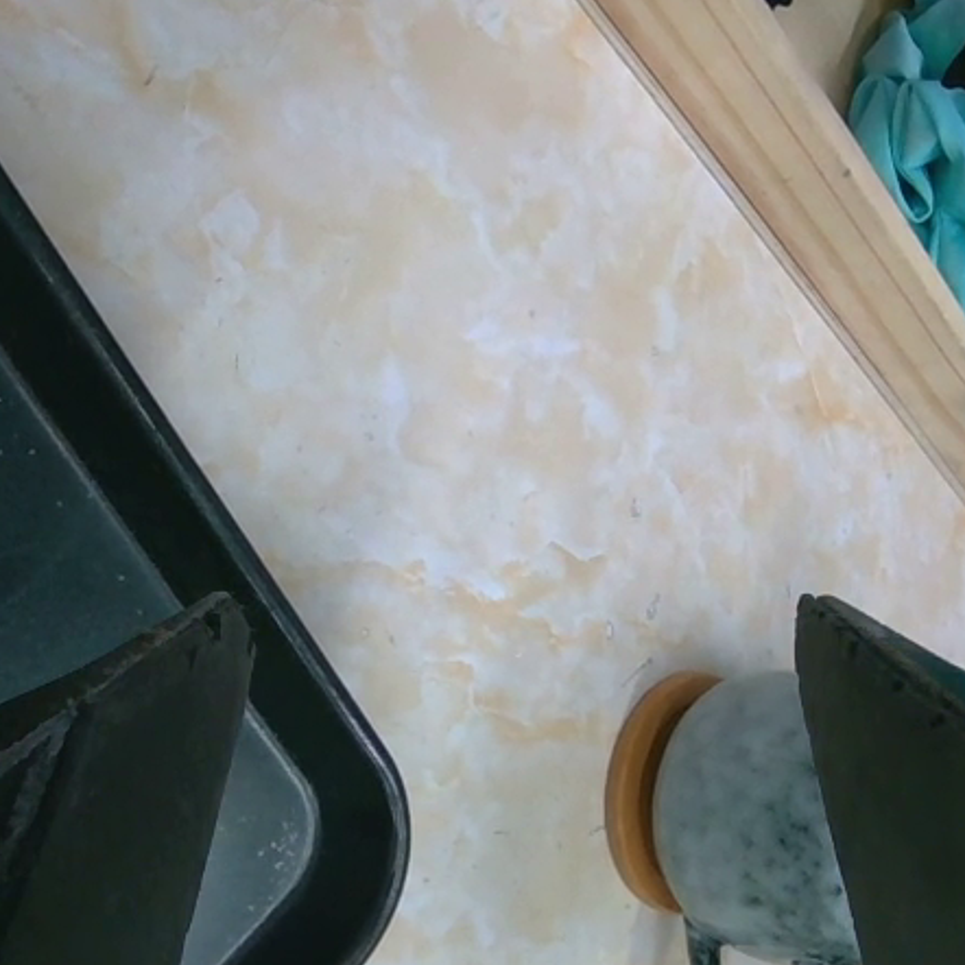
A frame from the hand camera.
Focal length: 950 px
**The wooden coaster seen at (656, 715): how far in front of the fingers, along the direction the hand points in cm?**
8.0 centimetres

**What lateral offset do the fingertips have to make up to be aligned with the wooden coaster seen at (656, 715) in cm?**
right 5.0 centimetres

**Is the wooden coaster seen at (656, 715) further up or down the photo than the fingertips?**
down

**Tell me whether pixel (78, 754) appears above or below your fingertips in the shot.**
below

